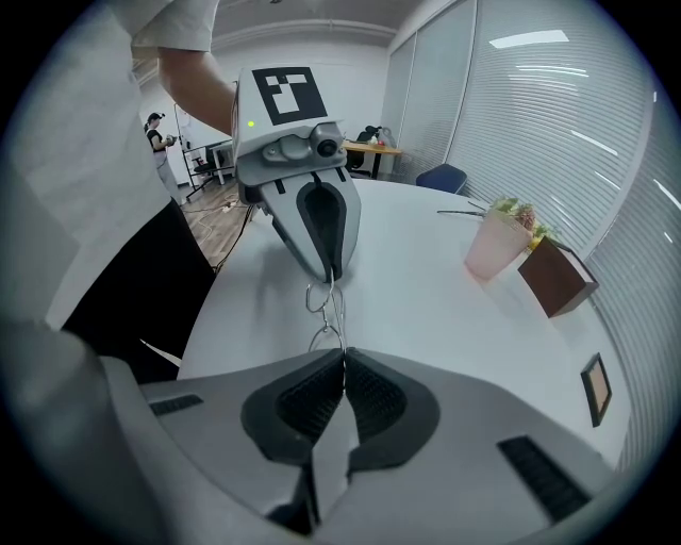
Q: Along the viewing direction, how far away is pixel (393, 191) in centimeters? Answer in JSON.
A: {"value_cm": 45}
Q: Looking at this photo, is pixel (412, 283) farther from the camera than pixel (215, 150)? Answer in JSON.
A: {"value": false}
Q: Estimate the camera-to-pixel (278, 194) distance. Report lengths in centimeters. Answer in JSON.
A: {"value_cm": 12}
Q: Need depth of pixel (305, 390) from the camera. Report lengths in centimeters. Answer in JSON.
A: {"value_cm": 6}
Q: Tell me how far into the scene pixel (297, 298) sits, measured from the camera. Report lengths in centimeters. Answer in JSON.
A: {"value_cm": 17}
